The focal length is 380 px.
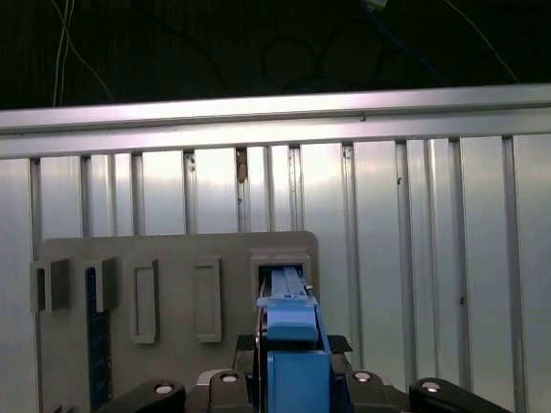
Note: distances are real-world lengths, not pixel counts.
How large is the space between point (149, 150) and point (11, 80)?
1.17 m

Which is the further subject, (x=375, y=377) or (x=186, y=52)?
(x=186, y=52)

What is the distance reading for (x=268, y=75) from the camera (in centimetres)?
112.7

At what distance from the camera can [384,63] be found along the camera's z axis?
3.695 ft

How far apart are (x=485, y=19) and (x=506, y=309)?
1.14m

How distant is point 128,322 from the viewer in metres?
0.28

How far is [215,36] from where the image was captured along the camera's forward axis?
1.13 m

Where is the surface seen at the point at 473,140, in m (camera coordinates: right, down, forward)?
(0.150, -0.050, 0.289)

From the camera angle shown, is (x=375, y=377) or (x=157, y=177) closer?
(x=375, y=377)

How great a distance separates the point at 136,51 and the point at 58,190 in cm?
99.4

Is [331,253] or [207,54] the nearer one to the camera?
[331,253]

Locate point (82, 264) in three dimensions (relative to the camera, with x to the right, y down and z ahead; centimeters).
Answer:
(-13.1, 4.0, 25.3)

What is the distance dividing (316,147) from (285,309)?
169mm

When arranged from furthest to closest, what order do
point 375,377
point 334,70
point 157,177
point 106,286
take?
1. point 334,70
2. point 157,177
3. point 106,286
4. point 375,377

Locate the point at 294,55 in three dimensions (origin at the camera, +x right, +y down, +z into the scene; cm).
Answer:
(5.6, -44.9, 112.6)

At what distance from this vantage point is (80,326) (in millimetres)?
278

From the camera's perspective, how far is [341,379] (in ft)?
0.40

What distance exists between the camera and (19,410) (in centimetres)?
28.4

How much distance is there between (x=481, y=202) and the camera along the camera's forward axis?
28.9 centimetres

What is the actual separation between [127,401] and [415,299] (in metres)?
0.24

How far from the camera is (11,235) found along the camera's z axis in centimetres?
28.5

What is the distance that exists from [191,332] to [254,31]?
1.05 m

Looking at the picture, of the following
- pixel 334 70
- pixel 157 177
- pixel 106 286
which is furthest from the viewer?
pixel 334 70
